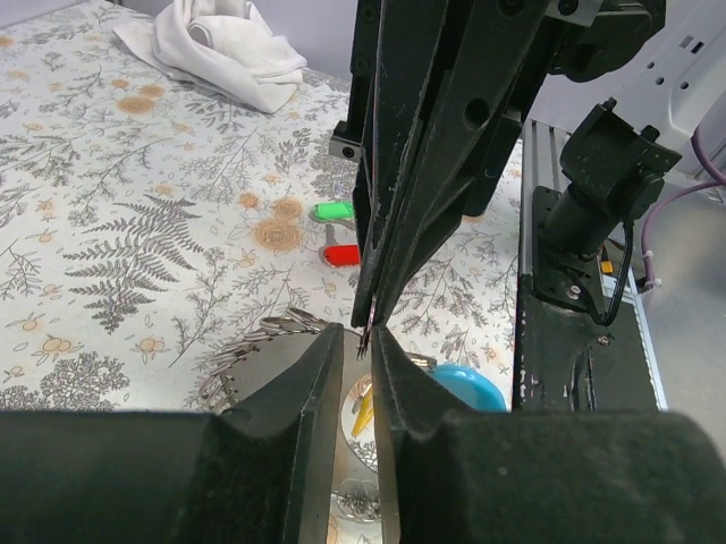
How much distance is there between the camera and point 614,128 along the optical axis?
0.378 meters

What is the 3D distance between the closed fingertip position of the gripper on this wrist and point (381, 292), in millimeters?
16

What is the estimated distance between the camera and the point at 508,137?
171 millimetres

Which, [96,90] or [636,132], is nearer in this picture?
[636,132]

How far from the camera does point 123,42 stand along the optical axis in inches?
23.76

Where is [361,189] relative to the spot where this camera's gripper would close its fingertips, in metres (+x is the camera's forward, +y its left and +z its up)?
(0.054, -0.002, 0.059)

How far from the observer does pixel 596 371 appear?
0.374 metres

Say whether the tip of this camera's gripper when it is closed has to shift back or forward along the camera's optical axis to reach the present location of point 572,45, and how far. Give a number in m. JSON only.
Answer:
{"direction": "forward", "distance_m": 0.080}

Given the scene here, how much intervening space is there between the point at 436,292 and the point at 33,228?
344mm

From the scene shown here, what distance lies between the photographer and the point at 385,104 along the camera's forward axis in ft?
0.464

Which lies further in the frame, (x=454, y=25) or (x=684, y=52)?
(x=684, y=52)

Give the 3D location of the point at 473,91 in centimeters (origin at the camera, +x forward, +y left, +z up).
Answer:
(13.0, -3.2, 5.5)

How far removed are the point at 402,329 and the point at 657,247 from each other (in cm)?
37.0

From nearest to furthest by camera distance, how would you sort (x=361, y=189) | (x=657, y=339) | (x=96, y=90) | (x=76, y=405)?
(x=361, y=189), (x=76, y=405), (x=657, y=339), (x=96, y=90)

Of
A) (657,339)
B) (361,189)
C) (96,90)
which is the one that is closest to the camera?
(361,189)

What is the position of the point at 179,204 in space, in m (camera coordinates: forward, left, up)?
(0.412, 0.174, 0.069)

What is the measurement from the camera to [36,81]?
501mm

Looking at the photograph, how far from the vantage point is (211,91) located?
563 millimetres

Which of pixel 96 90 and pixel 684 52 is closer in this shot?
pixel 684 52

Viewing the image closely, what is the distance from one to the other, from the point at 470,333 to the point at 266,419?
12.80 inches

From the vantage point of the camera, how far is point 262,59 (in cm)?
59.6

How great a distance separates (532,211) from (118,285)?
1.428 feet

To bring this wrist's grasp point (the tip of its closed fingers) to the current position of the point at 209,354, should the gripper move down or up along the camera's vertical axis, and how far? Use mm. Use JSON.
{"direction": "down", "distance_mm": 36}

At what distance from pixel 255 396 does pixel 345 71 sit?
0.730 meters

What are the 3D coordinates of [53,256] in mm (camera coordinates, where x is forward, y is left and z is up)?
(343, 245, 17)

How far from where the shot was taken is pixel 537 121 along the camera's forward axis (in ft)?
2.342

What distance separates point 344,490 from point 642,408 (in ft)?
0.843
